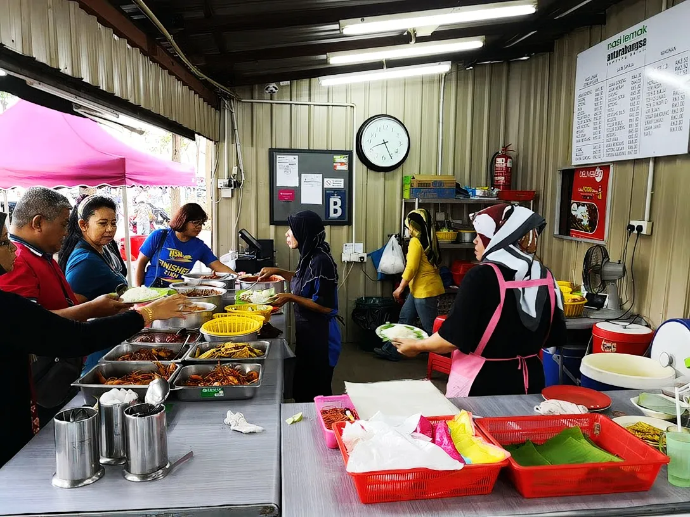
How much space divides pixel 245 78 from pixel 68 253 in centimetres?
293

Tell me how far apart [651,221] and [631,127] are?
0.73 metres

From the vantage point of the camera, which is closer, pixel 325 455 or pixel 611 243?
pixel 325 455

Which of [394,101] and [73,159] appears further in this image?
[394,101]

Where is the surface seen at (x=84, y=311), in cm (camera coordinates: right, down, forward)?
(-126, 26, 238)

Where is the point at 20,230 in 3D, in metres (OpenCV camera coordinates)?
(-1.47, -0.12, 2.21)

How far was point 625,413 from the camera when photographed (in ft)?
6.28

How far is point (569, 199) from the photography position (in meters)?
4.74

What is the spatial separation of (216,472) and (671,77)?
143 inches

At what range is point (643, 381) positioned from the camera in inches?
75.5

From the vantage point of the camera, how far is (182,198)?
8680 millimetres

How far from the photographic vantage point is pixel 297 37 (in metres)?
4.16

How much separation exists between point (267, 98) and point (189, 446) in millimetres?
4674

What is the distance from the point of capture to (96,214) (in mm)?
2916

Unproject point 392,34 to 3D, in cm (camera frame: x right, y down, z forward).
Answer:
(43, -206, 449)

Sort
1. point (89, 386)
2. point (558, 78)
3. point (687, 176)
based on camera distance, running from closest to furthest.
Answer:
point (89, 386)
point (687, 176)
point (558, 78)

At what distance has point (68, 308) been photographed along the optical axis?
2326mm

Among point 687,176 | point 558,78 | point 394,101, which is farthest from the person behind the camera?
point 394,101

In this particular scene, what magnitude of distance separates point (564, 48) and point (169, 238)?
4.10 meters

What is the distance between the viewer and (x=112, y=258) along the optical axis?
11.0 ft

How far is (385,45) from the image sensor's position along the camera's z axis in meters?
4.40

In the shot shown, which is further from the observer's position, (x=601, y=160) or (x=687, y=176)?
(x=601, y=160)

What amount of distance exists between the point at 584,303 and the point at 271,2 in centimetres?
313
